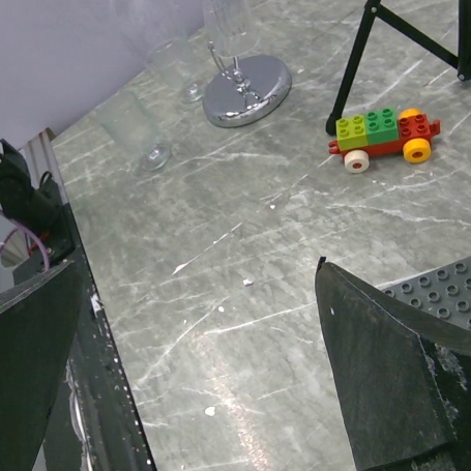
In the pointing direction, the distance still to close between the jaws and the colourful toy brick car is 11 in.
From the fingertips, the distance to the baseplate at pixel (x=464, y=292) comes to 12 in.
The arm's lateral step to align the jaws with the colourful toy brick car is 7 in right.
